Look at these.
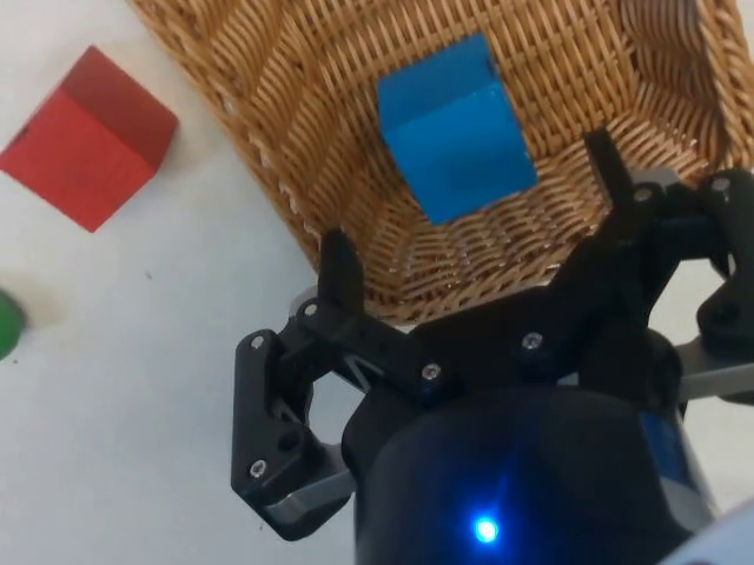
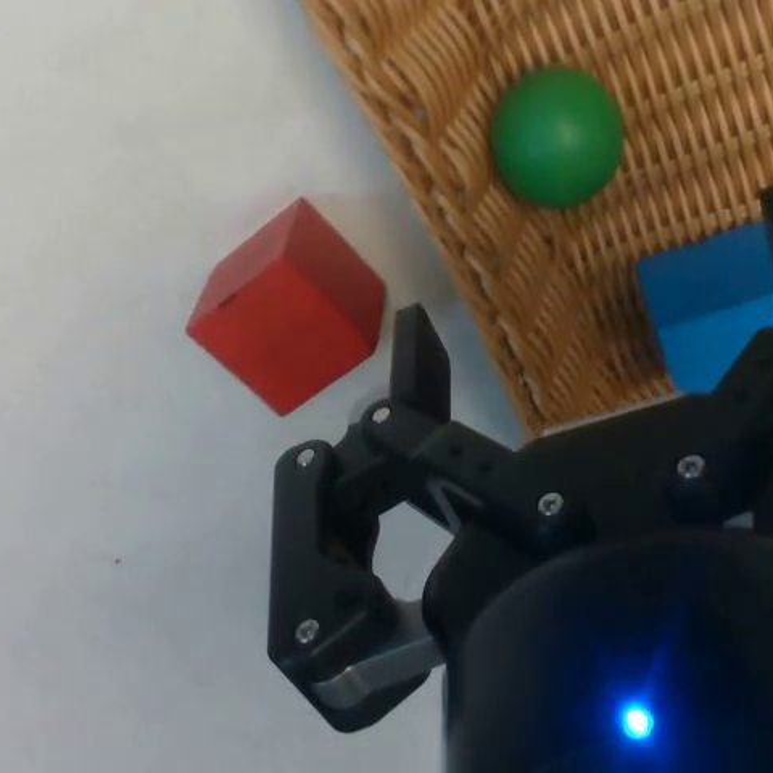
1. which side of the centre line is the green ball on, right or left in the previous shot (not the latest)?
left
